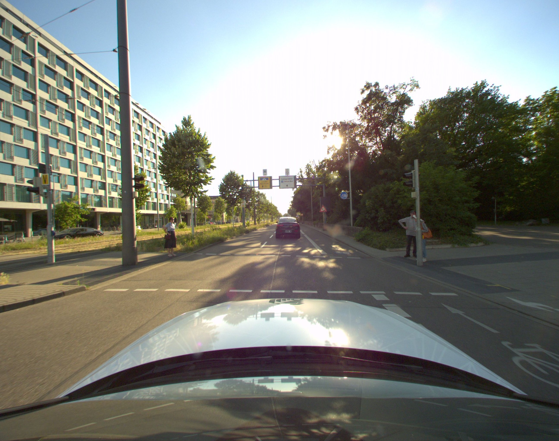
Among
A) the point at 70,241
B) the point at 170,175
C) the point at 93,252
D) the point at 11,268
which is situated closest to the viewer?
the point at 11,268

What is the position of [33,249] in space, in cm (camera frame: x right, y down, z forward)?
(-1475, 177, 1234)

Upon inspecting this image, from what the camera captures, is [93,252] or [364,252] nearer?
[364,252]

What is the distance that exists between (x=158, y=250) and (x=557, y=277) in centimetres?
1420

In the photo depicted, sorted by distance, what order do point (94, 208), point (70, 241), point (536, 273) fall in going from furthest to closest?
1. point (94, 208)
2. point (70, 241)
3. point (536, 273)

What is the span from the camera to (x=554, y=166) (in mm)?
17850

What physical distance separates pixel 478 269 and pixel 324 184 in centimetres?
2290

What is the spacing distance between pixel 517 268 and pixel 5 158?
165 ft

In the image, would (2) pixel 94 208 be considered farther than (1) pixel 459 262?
Yes

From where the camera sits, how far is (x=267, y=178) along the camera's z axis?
2788 cm

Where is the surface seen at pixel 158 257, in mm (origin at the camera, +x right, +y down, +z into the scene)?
(-5230, 1580, 8778)

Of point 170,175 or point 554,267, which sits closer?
point 554,267

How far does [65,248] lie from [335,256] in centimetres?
1627

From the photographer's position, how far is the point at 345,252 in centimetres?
982

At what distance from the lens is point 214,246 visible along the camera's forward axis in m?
12.5

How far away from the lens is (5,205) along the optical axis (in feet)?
91.6

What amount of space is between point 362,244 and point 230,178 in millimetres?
16221

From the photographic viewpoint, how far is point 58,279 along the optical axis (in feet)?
18.1

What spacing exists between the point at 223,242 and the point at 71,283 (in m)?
9.37

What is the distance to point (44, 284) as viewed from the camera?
15.6ft

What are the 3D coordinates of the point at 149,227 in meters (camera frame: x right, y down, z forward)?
(-36.45, 2.30, 56.99)

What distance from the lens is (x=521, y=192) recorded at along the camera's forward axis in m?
32.4

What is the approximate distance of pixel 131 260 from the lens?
23.5 ft
